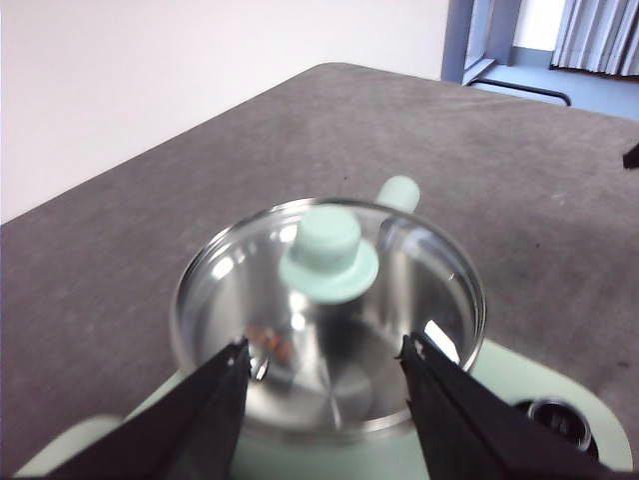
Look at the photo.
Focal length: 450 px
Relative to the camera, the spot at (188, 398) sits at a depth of 9.5 centimetres.
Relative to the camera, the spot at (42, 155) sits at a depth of 54.9 centimetres.
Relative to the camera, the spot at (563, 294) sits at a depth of 42.4 centimetres.
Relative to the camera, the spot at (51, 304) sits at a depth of 43.5 centimetres.
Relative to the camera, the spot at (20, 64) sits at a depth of 49.5 centimetres.
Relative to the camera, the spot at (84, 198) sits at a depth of 57.2 centimetres.
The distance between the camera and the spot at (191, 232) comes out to 51.3 centimetres.
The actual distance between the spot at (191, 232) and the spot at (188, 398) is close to 43.8 centimetres.
